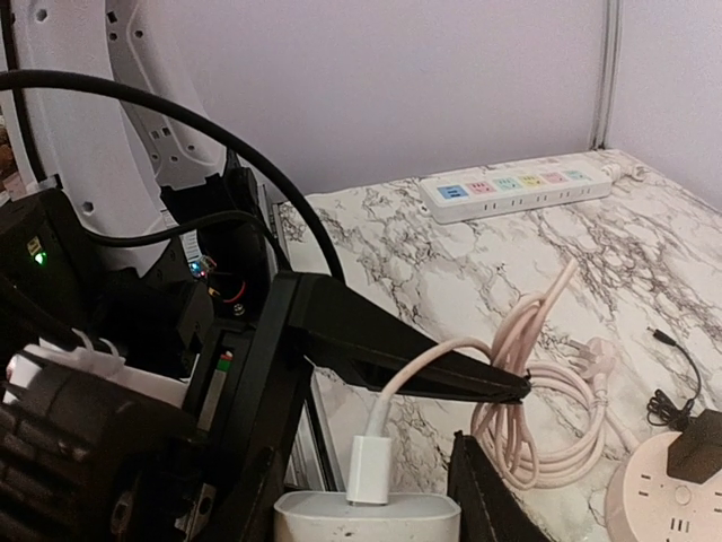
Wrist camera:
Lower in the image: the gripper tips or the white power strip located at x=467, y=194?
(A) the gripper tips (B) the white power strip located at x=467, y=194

(A)

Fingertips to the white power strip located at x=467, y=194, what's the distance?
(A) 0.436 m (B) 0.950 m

(A)

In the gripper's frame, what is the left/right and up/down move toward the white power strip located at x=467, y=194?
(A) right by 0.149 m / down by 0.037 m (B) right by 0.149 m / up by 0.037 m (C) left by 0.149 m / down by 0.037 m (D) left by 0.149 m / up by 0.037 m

(A)

